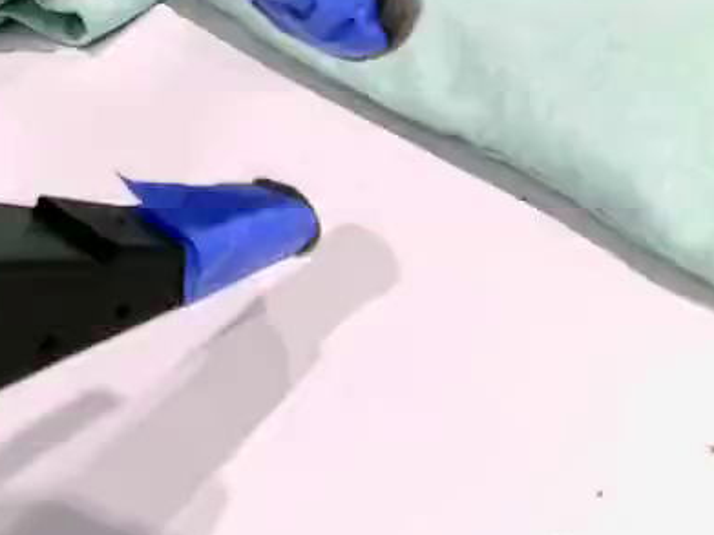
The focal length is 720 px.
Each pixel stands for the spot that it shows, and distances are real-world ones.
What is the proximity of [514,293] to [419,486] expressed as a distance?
0.105 ft

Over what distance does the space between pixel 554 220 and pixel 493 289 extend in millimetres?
15

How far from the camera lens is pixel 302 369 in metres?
0.111

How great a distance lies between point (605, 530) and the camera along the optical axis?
0.086m

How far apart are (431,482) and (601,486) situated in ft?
0.071

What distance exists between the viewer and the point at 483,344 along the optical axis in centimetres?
10.5

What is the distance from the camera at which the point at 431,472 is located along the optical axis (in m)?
0.097

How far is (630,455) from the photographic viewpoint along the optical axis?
0.295 ft

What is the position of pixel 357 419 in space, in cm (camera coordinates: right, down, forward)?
(0.0, 2.2, 10.4)

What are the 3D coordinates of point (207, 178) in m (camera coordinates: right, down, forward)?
(-0.027, -0.016, 0.131)

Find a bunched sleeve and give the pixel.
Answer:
(46, 8)

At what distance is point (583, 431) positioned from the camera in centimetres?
9.3

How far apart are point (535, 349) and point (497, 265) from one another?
1.6 cm

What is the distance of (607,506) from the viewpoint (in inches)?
3.43

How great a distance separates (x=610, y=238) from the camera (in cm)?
10.8
